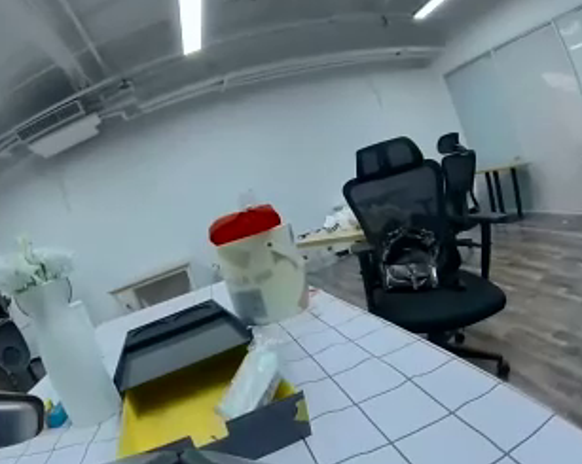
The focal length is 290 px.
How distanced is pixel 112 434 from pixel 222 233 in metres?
0.423

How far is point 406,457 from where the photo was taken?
20.0cm

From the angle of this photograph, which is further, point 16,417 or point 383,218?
point 383,218

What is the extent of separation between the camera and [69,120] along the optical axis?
9.401ft

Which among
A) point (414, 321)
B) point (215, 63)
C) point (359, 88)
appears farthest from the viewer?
point (359, 88)

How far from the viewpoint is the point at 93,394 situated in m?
0.304

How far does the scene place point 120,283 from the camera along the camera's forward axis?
3365mm

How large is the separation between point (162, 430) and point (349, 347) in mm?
289

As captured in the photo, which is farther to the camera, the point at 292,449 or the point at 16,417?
the point at 292,449

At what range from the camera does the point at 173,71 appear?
3581 mm

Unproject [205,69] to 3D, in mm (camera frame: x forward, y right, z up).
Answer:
(3731, -994, 2258)

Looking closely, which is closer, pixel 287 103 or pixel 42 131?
pixel 42 131

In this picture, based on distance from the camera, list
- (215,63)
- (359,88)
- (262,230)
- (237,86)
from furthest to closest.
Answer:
(359,88)
(237,86)
(215,63)
(262,230)

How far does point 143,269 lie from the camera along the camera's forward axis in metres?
3.491

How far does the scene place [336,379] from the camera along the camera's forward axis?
0.337m

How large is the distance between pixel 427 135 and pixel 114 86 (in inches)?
182.70

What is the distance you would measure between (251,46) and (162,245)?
2999 millimetres

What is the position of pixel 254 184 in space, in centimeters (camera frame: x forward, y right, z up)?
(408.7, -47.6, 66.3)

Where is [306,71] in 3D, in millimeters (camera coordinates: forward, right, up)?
(4351, 328, 2379)

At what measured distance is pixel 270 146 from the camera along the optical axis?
419.5 centimetres

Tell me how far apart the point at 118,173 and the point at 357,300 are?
3.387 metres

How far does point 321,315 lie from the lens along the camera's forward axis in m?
0.561

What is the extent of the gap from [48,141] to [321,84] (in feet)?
12.879
